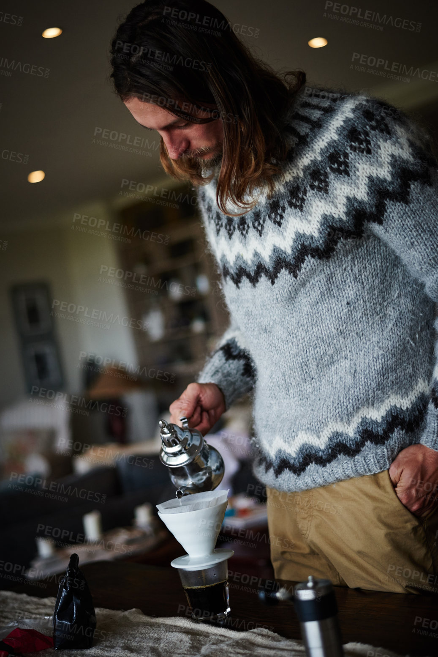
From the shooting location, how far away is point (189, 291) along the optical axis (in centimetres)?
634

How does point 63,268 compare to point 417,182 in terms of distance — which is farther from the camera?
point 63,268

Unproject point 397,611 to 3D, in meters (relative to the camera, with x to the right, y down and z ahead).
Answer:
(0.24, 0.38, 0.84)

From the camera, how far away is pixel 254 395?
119 cm

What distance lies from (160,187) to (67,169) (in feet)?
4.24

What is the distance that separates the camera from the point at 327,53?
4.05m

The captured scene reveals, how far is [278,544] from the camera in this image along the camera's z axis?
1.09 meters

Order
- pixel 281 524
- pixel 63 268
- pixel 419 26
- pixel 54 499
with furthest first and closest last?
pixel 63 268 → pixel 419 26 → pixel 54 499 → pixel 281 524

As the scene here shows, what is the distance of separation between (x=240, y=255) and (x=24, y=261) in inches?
246

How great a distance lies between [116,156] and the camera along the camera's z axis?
5226 mm

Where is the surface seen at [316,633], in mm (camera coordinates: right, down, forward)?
(103, 323, 665)

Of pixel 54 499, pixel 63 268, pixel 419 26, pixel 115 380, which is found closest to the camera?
pixel 54 499

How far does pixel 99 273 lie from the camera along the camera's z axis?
692cm

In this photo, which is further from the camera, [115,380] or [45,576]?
[115,380]

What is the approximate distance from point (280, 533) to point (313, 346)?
0.35 m

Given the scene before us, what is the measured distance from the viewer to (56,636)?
2.96ft

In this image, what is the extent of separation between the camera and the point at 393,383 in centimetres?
94

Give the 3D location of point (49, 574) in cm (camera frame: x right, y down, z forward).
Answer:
(-62, 90, 227)

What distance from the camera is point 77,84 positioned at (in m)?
3.79

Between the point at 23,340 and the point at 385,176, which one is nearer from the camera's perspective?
the point at 385,176

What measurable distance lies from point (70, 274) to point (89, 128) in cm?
286

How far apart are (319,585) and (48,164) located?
4963mm

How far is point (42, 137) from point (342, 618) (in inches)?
172
